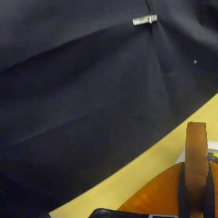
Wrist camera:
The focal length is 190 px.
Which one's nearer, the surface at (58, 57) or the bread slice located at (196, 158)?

the bread slice located at (196, 158)

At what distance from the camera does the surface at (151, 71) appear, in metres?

0.786 m

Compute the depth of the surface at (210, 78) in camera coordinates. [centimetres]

71.0 cm

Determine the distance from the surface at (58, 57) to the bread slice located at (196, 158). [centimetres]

58.8 cm

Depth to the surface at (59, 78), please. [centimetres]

65.4 cm

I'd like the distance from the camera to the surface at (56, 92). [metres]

0.675 m

